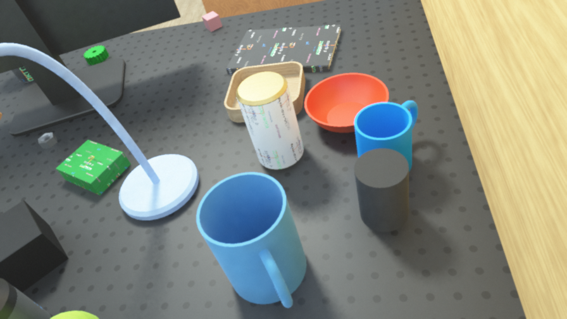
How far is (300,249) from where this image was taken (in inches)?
18.09

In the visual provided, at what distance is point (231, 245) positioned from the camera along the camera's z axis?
15.17 inches

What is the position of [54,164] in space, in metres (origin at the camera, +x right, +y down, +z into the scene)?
(-0.379, 0.009, 0.713)

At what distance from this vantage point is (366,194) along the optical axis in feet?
1.501

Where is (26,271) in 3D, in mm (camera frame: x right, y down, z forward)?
(-317, 139, 533)

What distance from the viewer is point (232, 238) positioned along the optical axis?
492mm

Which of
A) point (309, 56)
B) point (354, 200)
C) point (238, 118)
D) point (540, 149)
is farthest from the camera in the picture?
point (309, 56)

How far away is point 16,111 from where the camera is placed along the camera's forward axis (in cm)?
84.2

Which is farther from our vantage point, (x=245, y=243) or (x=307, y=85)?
(x=307, y=85)

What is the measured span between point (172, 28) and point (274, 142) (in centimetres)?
55.6

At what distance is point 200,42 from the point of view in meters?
0.901

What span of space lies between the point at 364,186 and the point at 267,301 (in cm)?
15.9

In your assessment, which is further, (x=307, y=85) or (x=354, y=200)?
(x=307, y=85)

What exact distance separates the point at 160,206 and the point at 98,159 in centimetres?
15.4

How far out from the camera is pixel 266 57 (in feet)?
2.567

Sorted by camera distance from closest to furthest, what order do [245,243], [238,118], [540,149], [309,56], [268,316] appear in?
[540,149], [245,243], [268,316], [238,118], [309,56]

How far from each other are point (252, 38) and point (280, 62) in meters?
0.138

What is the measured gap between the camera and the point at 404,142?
0.501m

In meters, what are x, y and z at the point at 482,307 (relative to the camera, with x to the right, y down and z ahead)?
(0.191, 0.142, 0.413)

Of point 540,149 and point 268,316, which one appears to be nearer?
point 540,149

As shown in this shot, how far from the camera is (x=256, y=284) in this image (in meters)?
0.432

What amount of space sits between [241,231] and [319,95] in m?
0.259

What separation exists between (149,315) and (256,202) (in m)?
0.175
